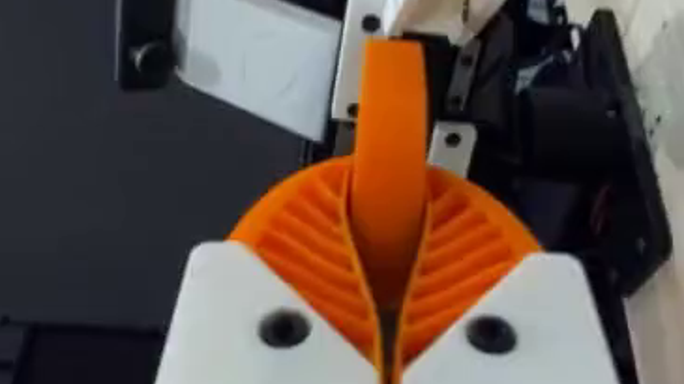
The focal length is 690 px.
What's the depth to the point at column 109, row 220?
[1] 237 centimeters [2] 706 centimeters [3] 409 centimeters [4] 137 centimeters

1

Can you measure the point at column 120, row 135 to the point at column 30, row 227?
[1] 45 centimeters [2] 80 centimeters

1

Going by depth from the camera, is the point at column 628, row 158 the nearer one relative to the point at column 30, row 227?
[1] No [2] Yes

2

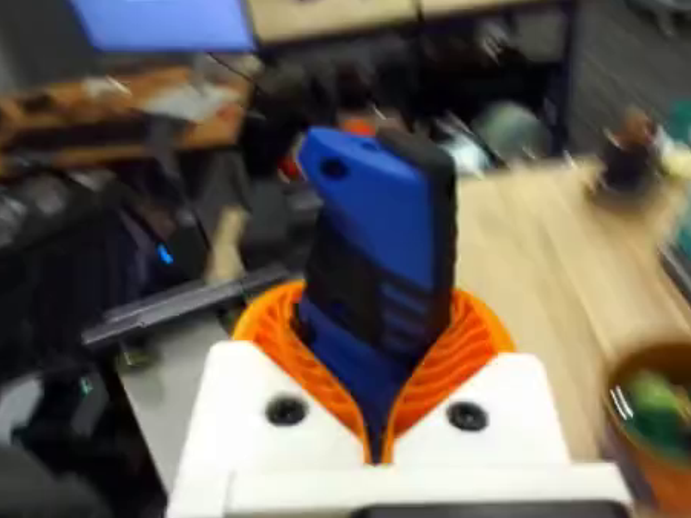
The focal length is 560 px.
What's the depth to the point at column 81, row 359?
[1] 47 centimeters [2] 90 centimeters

1

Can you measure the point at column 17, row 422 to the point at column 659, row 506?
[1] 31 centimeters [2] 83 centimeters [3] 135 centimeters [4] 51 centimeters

4

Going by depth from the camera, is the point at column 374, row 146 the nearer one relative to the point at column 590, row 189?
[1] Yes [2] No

1

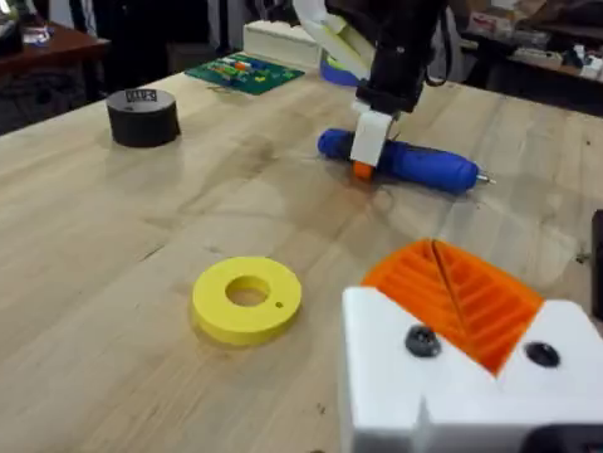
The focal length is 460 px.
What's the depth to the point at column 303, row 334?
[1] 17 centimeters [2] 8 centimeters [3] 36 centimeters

3

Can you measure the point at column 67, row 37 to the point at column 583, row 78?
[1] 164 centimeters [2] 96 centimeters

1

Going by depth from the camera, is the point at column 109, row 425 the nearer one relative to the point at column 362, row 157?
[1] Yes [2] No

1

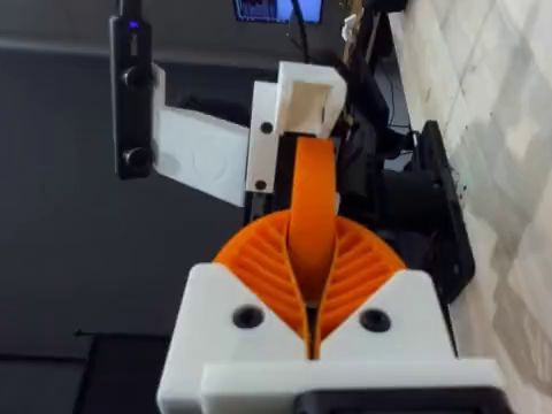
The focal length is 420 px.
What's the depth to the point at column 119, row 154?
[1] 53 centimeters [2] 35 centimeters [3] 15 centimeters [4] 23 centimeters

2

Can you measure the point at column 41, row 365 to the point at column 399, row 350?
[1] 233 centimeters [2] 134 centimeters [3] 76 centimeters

1

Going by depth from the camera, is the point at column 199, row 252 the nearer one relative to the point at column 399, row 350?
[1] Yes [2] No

2

